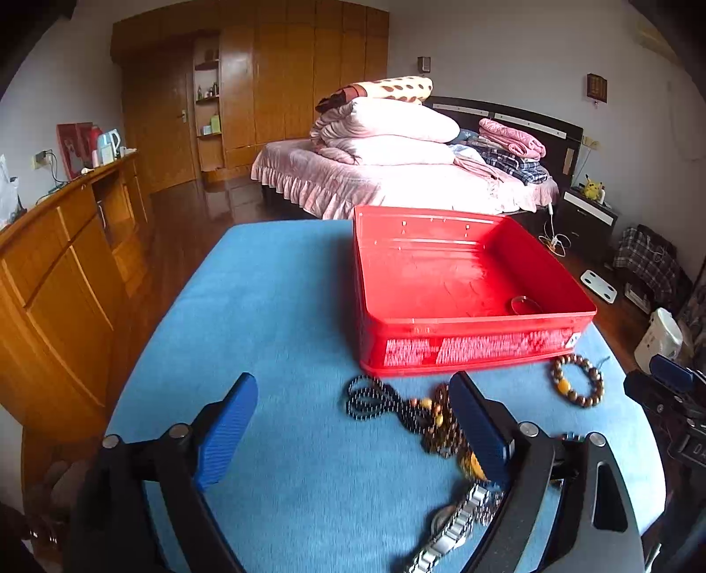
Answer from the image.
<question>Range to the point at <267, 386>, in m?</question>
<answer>0.213 m</answer>
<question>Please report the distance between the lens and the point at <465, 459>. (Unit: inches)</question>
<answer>6.3 in</answer>
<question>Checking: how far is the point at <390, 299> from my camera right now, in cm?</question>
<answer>30.5 cm</answer>
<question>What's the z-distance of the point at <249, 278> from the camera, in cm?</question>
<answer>33.2 cm</answer>
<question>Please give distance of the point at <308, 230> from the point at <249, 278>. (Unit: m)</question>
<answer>0.151 m</answer>
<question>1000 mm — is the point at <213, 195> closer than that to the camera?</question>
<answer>no</answer>
